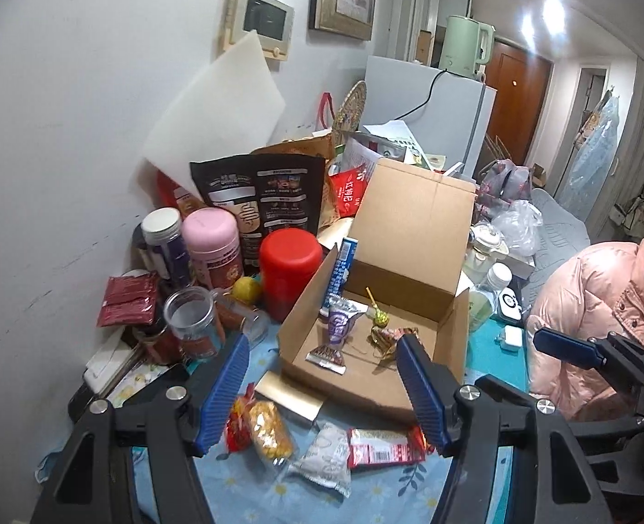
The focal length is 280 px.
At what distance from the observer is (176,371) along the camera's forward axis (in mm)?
405

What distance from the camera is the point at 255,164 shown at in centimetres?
44.9

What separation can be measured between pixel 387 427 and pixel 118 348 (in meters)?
0.477

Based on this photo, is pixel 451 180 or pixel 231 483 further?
pixel 451 180

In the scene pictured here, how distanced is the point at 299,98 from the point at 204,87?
0.405 meters

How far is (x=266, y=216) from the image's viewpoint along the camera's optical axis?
52.0cm

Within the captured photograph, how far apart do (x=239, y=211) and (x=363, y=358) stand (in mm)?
343

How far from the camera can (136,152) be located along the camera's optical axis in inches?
14.33

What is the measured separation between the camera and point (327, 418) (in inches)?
15.11

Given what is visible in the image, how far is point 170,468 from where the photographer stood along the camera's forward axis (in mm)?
46

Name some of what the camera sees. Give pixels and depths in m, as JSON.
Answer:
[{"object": "purple snack", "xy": [338, 326], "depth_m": 0.443}, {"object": "yellow snack bag", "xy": [268, 432], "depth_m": 0.290}, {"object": "cardboard box", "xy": [413, 227], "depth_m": 0.527}, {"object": "red wrapper", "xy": [385, 446], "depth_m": 0.331}, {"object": "blue tube", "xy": [342, 269], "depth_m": 0.502}, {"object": "blue flowery cloth", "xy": [390, 494], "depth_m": 0.292}]

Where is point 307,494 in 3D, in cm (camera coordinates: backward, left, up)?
(-29.1, 1.9, -32.0)

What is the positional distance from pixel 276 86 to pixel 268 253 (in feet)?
1.626

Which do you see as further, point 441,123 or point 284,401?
point 441,123

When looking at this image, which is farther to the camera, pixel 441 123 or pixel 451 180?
pixel 441 123

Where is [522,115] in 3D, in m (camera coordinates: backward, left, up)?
(-2.663, -2.683, 1.952)

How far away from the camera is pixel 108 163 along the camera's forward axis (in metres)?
0.323

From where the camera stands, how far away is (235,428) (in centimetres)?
34.1
